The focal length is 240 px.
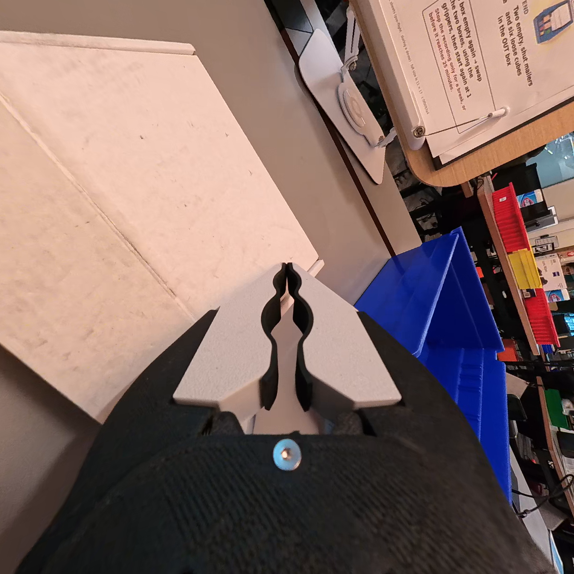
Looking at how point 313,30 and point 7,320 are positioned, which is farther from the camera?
point 313,30

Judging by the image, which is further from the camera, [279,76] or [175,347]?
[279,76]

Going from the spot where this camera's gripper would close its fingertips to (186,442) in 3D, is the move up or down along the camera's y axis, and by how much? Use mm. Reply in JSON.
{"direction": "down", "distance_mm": 48}

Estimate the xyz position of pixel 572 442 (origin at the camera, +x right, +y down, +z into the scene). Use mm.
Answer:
(2752, 1501, 2323)

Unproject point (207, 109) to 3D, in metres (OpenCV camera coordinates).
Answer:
(-0.046, -0.103, 0.139)

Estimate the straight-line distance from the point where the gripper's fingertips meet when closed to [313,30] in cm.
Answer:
45.0

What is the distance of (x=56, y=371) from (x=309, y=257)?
142mm

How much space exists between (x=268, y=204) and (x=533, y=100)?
12.92 inches

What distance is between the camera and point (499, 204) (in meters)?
1.466

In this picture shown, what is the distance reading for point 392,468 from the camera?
0.157ft

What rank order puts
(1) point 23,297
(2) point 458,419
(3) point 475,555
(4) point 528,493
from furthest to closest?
(4) point 528,493 > (1) point 23,297 > (2) point 458,419 > (3) point 475,555

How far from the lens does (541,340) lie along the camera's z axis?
159.9cm

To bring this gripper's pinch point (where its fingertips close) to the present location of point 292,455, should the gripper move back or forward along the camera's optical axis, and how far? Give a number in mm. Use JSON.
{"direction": "back", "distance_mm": 101}

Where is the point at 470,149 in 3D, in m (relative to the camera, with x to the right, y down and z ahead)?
(0.213, -0.160, 0.280)

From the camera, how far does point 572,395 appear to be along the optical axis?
242.0cm

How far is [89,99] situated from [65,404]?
0.135m

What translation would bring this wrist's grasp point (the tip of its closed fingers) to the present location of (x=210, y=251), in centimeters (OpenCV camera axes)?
(-3.9, -0.4, -3.0)

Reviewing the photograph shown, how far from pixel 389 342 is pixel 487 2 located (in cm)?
37.7

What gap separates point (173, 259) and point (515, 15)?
39.9 cm

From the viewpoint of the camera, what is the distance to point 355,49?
0.376 metres

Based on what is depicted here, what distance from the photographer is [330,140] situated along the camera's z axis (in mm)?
346

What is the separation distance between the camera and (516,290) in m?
1.446

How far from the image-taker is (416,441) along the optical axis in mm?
56

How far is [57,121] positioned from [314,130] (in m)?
0.299

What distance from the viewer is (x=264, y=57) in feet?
0.906

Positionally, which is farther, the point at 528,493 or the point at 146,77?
the point at 528,493

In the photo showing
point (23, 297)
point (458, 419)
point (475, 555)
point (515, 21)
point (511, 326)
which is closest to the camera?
point (475, 555)
